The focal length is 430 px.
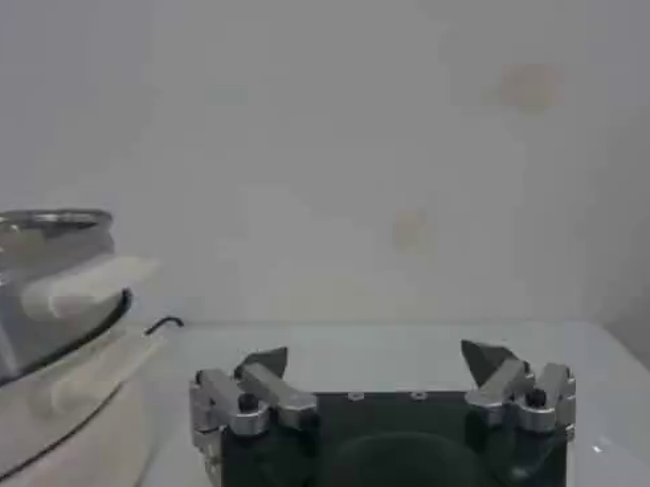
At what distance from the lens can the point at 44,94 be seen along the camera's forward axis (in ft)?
2.09

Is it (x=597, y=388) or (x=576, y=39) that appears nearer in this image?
(x=597, y=388)

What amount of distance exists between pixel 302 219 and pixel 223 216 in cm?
11.7

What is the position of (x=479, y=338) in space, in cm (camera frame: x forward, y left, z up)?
(57.1, -21.1, -12.9)

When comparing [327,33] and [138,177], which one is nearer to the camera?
[327,33]

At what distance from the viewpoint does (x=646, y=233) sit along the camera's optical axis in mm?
555

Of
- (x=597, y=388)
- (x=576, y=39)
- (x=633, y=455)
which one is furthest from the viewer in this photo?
(x=576, y=39)

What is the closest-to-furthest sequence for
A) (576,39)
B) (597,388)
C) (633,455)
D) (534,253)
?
(633,455) → (597,388) → (576,39) → (534,253)

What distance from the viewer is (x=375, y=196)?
0.60m

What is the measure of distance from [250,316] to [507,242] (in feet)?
1.30

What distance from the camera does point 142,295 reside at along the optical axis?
2.290 feet

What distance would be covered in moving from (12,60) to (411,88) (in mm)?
552

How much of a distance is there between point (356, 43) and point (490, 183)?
0.25 metres

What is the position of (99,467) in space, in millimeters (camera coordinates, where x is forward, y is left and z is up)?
(322, 163, -163)

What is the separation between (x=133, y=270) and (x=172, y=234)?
1.201 feet

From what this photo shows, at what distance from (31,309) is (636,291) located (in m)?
0.69

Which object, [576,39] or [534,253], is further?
[534,253]

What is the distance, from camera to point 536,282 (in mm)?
595

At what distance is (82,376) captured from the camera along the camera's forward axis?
0.920 feet

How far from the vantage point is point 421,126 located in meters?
0.56

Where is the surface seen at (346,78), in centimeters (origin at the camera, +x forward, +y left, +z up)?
(56.1, -2.8, 21.3)

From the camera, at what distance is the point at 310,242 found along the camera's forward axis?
629 millimetres

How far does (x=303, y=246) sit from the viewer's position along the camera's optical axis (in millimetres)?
633
